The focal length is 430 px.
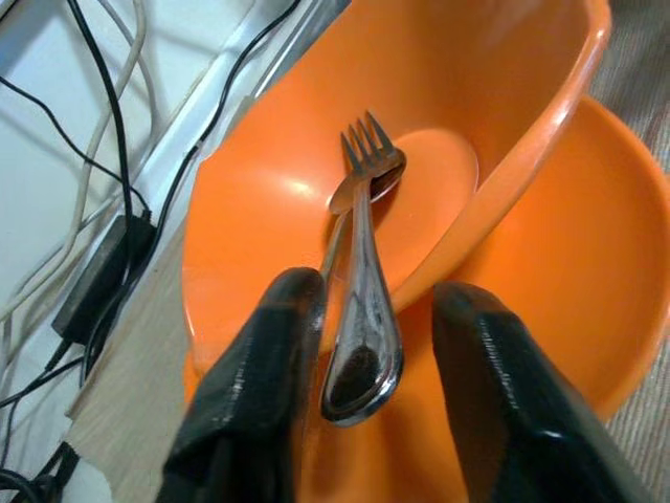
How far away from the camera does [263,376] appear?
0.207 feet

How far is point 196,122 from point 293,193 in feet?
1.003

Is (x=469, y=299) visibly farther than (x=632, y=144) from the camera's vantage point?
No

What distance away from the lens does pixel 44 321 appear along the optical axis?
0.445 meters

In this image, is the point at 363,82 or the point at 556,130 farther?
the point at 363,82

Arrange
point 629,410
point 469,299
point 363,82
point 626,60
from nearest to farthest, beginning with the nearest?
point 469,299 → point 629,410 → point 626,60 → point 363,82

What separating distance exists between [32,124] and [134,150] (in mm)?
94

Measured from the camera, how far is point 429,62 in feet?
0.652

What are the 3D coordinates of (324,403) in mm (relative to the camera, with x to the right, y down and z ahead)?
(-3, 31, 89)

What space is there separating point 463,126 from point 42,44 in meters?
0.414

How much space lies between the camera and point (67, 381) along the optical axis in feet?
1.325

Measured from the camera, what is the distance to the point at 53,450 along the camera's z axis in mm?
364

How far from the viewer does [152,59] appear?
45.8 centimetres

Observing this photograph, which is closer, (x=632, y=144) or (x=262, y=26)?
(x=632, y=144)

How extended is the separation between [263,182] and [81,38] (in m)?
0.312

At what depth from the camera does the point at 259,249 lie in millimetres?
232

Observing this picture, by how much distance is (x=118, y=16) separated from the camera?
42.6 centimetres

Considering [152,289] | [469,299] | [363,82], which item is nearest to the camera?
[469,299]

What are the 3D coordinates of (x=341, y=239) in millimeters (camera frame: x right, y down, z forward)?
(3, -8, 192)

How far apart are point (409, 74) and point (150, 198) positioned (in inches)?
14.23

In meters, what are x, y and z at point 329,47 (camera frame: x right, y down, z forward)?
(-0.004, -0.119, 0.237)

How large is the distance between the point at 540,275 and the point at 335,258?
0.080m

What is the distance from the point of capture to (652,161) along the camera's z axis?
11.4 cm
